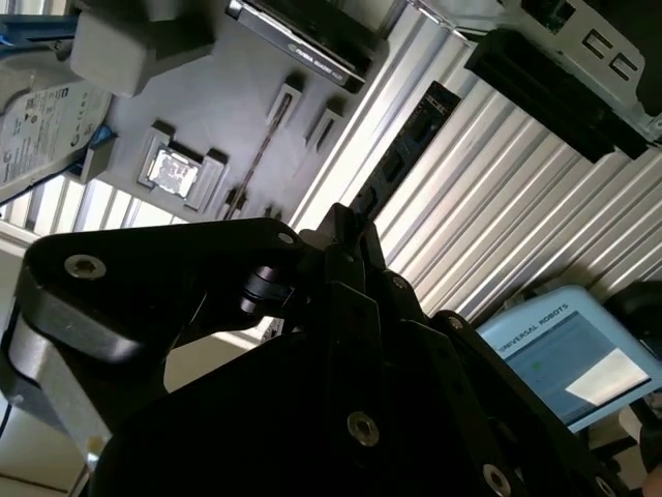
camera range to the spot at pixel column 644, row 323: 16.7 in
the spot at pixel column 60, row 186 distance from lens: 14.4 in
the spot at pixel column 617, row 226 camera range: 15.2 in
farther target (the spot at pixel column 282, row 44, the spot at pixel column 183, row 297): the spot at pixel column 282, row 44
